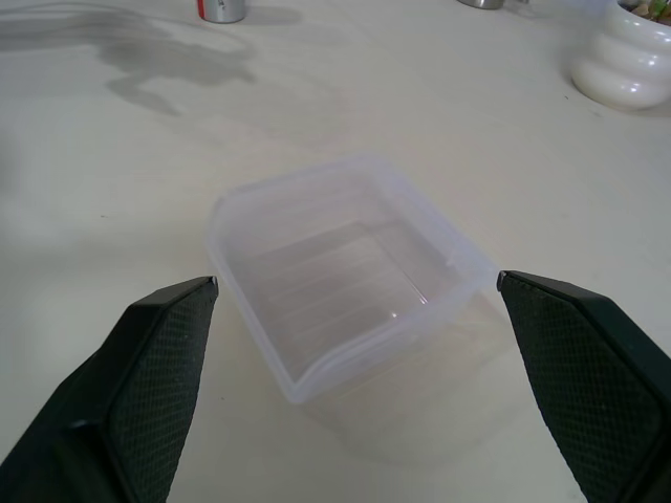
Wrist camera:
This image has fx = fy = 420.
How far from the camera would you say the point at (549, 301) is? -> 8.1 cm
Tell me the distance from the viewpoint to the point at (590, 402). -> 6.8 cm
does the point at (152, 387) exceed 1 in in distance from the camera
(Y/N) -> Y
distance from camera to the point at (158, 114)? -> 31.5 cm
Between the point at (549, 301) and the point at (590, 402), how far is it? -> 2.0 cm
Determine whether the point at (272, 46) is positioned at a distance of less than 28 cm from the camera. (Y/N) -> N
